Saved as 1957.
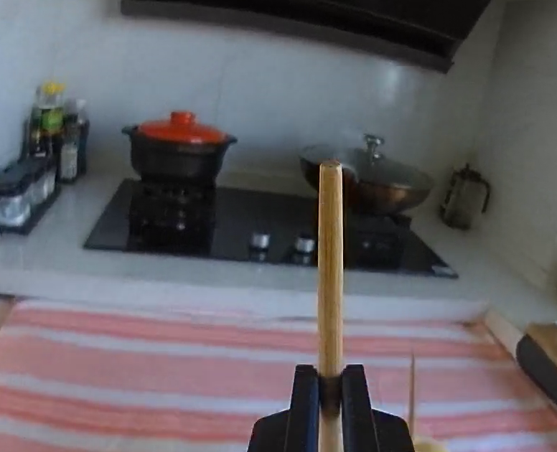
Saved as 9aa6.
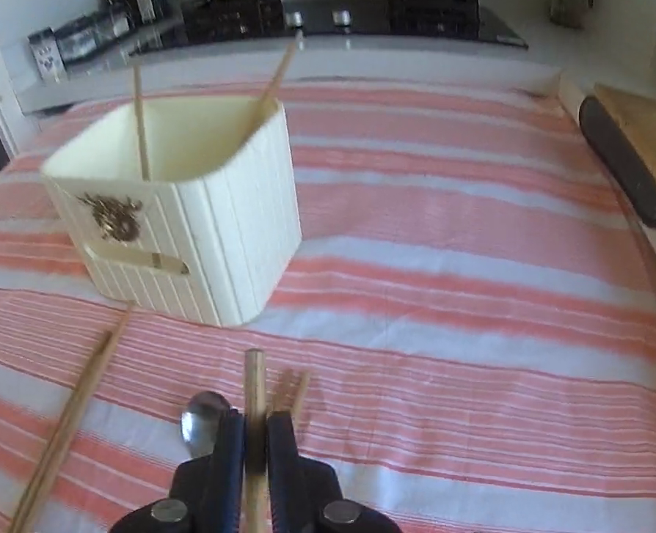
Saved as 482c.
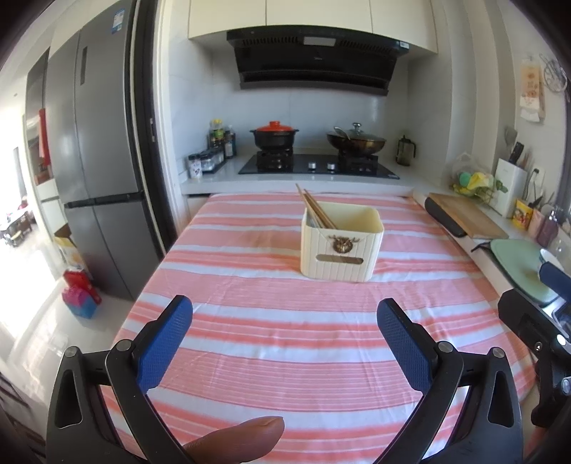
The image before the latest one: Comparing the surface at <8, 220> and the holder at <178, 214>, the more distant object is the surface at <8, 220>.
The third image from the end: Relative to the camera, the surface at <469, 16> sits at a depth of 98.3 cm.
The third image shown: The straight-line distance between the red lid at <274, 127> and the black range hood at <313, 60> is 46.4 cm.
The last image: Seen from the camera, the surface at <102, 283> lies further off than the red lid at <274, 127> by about 22.2 cm.
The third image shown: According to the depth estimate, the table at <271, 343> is 33.4 cm from the camera.
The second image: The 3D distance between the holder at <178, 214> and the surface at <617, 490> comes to 31.8 cm.
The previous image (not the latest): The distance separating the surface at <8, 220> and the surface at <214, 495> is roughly 54.0 cm.
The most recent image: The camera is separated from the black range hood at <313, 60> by 90.3 cm.
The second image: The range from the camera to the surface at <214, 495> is 7.4 cm.
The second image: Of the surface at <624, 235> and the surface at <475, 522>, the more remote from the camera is the surface at <624, 235>.
